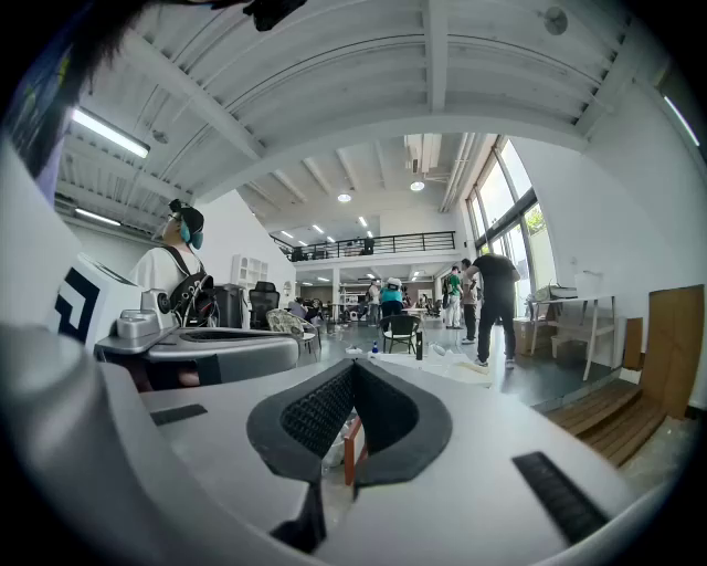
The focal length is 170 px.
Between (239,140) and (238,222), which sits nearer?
(239,140)

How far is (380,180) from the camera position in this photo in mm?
6368

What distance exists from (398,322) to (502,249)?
3876 millimetres

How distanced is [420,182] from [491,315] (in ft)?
17.08

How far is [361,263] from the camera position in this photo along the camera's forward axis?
672.3 centimetres

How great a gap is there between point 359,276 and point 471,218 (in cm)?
473.5

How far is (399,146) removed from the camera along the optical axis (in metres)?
4.40

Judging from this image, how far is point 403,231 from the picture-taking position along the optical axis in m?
6.78

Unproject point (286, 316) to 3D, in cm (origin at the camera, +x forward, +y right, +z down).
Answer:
(138.9, -60.3, 34.3)

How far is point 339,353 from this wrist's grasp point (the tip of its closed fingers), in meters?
2.66

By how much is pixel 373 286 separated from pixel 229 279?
4089 mm

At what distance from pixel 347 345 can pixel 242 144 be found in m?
3.29

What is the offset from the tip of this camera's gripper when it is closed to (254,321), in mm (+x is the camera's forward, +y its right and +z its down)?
(2189, -1532, 612)

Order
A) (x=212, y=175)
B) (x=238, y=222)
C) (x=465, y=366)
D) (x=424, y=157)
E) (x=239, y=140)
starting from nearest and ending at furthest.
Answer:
1. (x=465, y=366)
2. (x=239, y=140)
3. (x=212, y=175)
4. (x=238, y=222)
5. (x=424, y=157)

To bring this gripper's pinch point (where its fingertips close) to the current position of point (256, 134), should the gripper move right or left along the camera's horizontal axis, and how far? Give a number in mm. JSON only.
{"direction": "left", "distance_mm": 1100}

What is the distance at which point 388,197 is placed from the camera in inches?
270.91

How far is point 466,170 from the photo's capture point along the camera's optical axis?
393.4 centimetres

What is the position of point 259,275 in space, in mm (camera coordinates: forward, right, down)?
(4196, -2622, -50)

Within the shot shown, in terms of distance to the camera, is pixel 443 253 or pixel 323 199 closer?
pixel 443 253

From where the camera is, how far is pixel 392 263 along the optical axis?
21.329ft

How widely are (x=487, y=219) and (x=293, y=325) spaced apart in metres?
5.57

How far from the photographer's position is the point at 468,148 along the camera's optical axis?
319.3 cm

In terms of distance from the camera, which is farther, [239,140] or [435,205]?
[435,205]

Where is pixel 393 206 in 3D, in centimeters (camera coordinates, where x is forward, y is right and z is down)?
(680.8, 165.3, -308.1)

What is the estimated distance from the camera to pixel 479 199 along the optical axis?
4.19m

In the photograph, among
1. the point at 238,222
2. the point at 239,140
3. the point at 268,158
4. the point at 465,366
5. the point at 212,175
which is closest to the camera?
the point at 465,366

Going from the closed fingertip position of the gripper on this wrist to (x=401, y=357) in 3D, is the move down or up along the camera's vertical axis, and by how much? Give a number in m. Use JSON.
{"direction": "down", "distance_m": 0.451}
